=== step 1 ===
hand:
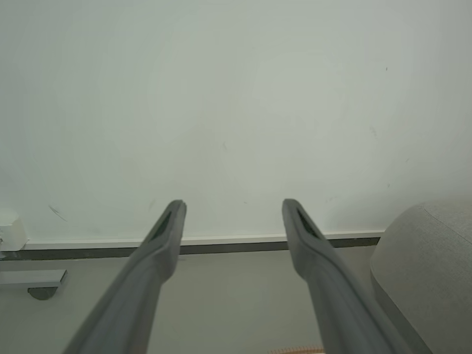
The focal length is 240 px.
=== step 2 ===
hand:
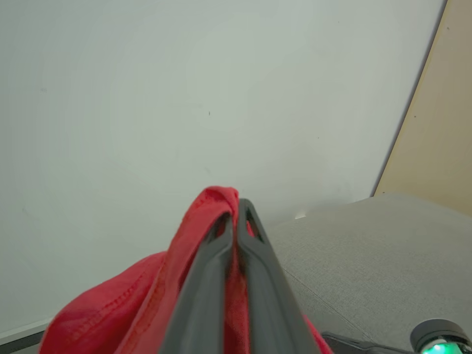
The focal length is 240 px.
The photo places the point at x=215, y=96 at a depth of 65.0 centimetres.
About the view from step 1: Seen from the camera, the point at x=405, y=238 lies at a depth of 55.3 centimetres.
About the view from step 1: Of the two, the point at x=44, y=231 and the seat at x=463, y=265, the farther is the point at x=44, y=231.
